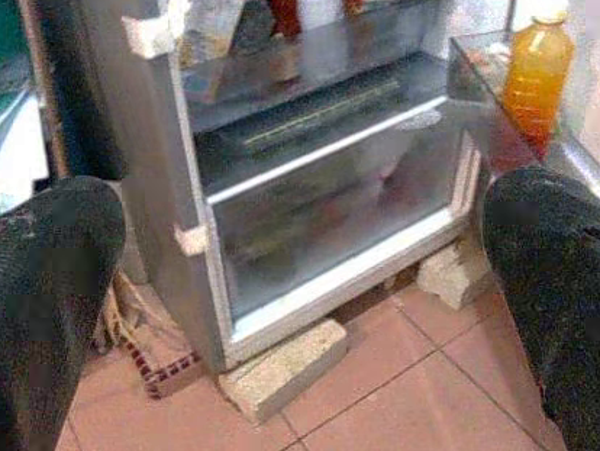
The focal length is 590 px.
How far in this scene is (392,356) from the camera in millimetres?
1001

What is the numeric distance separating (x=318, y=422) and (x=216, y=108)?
0.494 metres

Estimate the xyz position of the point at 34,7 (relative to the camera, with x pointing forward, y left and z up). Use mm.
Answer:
(621, 294, 240)

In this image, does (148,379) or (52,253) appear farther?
(148,379)

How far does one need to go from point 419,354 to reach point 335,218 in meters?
0.282

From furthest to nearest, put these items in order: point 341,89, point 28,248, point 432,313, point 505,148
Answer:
point 432,313 → point 341,89 → point 505,148 → point 28,248

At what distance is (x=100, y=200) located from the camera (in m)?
0.094

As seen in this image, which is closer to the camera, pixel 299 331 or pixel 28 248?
pixel 28 248

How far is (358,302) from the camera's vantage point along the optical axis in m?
1.075

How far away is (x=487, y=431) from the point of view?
0.920 meters

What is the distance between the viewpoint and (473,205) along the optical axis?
1.051 m

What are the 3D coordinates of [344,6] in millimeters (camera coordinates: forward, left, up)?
(827, -62, 311)

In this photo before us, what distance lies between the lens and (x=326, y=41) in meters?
0.838

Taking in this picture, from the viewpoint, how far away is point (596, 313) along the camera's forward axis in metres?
0.072

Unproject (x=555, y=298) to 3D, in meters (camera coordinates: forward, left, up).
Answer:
(0.081, -0.033, -0.009)

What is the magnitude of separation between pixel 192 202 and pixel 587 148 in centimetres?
51.7

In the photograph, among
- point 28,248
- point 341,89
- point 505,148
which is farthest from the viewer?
point 341,89

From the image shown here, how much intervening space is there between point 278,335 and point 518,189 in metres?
0.856

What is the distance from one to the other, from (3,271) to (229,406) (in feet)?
3.021

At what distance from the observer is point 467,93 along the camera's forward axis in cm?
77.9

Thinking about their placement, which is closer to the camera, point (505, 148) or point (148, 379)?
point (505, 148)

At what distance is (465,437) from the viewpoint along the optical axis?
0.912 metres

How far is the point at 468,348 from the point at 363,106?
44.0cm
